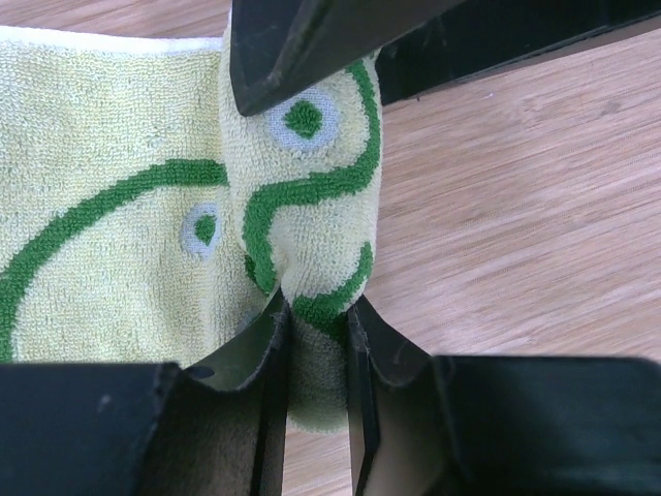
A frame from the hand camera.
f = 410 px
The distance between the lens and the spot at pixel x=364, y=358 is 8.6 cm.
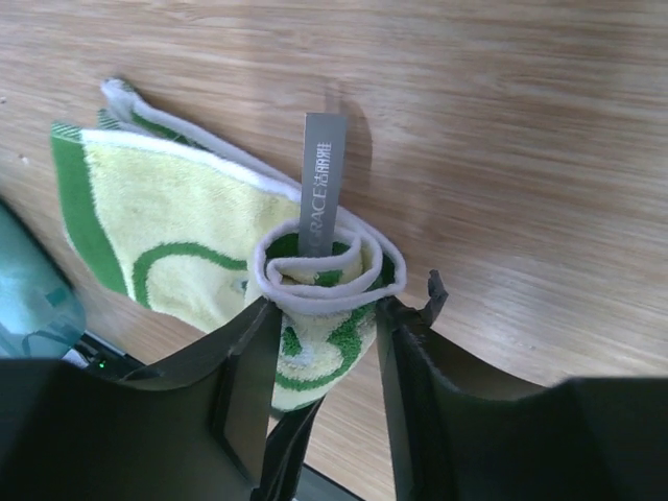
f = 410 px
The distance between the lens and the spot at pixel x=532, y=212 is 11.1 cm.
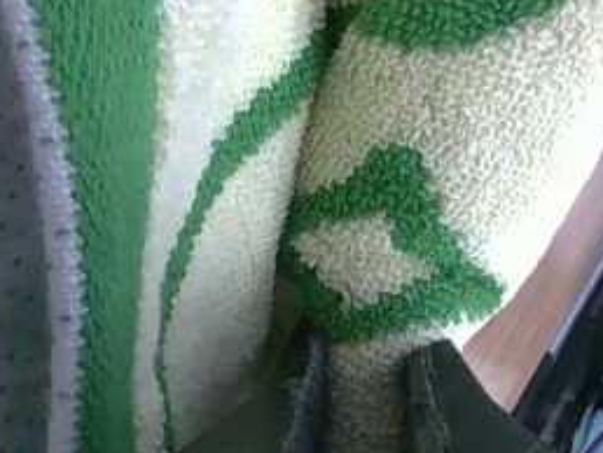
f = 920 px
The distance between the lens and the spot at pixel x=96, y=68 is 8.3 cm.
